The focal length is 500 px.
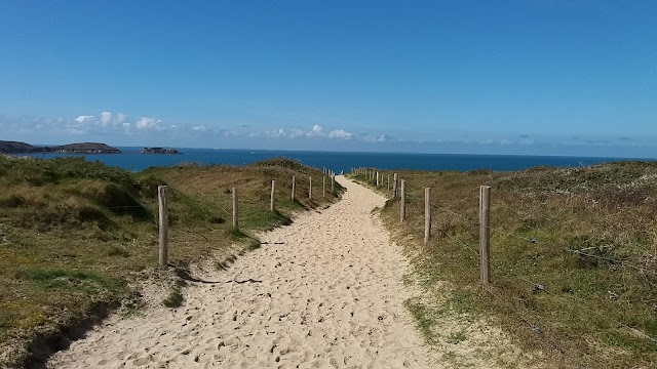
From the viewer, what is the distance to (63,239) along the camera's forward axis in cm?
1191

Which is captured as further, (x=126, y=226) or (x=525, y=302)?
(x=126, y=226)

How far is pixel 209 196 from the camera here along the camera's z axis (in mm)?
26484

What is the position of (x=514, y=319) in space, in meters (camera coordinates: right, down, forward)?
(2.62, 1.90, 7.00)

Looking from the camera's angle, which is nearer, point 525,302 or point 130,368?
point 130,368

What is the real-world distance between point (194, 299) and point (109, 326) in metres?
1.96

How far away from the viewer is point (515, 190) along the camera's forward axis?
786 inches

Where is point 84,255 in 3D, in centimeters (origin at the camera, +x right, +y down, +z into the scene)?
(-521, 152, 1064)

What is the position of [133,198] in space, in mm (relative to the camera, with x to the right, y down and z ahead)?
(-6758, 481, 17297)

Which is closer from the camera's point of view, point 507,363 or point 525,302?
point 507,363

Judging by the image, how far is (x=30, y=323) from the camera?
659 centimetres

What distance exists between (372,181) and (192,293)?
42126mm

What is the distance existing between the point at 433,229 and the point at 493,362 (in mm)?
7605

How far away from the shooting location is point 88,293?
813 centimetres

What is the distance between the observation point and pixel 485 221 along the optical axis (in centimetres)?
855

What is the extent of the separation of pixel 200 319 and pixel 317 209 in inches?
733

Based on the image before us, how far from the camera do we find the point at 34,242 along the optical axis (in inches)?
434

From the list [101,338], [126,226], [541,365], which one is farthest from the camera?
[126,226]

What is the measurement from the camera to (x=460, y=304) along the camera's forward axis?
8.16 meters

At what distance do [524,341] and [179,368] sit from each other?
433 centimetres

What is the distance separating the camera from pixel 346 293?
386 inches

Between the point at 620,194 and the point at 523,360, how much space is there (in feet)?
30.0

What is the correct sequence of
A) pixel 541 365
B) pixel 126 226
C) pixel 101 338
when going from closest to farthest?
pixel 541 365 < pixel 101 338 < pixel 126 226
